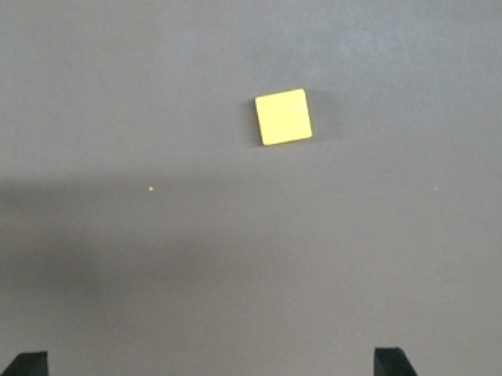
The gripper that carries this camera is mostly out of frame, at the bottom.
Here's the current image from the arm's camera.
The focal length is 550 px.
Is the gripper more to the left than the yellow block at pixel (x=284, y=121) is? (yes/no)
yes
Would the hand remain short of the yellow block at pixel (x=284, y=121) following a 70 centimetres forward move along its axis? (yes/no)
no
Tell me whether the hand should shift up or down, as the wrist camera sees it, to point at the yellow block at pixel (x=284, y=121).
up
